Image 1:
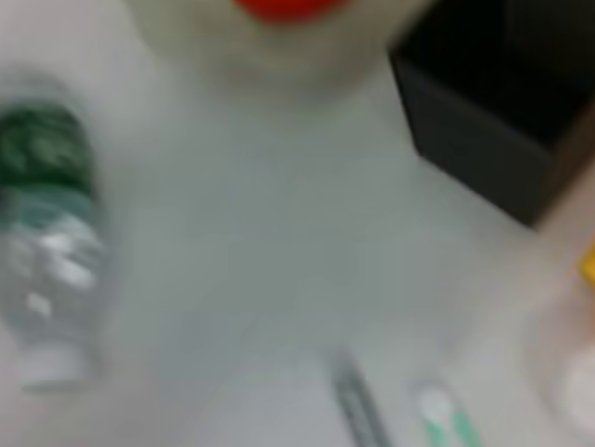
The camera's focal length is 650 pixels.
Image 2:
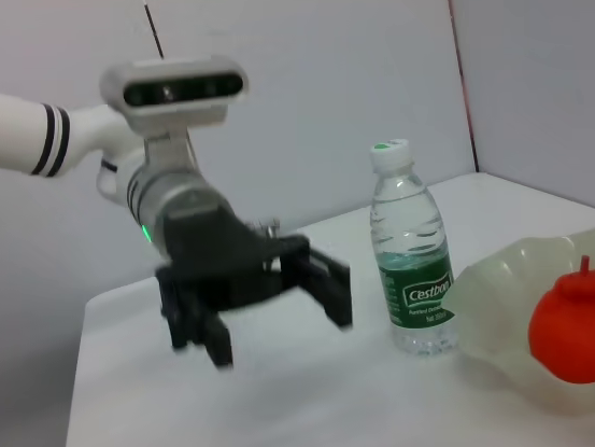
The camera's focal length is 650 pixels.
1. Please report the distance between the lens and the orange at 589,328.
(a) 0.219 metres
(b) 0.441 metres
b
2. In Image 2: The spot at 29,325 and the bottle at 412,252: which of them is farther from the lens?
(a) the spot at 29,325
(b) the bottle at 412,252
a
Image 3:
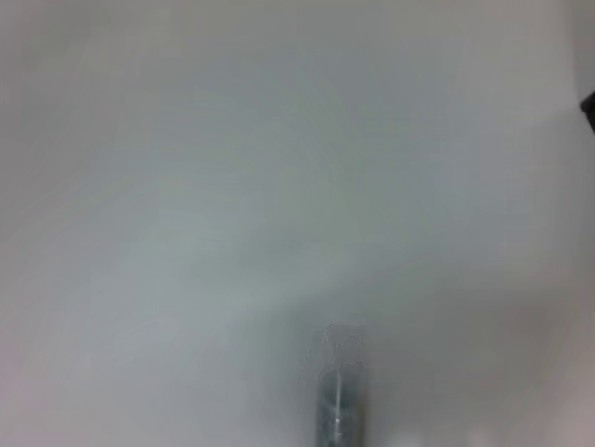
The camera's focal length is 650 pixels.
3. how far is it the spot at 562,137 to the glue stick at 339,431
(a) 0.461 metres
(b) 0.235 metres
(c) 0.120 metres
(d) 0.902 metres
c
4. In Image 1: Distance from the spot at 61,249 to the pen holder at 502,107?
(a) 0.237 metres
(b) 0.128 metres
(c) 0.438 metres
a
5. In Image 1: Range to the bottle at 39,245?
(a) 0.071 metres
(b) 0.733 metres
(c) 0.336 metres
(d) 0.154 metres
c
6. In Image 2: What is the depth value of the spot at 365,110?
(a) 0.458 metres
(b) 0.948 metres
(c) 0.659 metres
b
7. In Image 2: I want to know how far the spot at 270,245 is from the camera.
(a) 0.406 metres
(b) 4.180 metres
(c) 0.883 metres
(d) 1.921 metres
a
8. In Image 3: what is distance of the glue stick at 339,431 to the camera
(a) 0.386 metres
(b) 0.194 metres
b
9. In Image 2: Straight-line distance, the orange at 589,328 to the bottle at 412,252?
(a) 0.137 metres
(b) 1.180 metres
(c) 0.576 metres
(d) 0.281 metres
a
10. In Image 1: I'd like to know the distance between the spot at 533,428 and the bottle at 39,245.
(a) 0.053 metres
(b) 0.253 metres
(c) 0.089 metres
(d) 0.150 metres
b
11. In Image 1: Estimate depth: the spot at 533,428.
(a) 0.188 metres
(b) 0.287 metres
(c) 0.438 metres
b
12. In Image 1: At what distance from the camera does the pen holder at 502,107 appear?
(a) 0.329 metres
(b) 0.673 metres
a
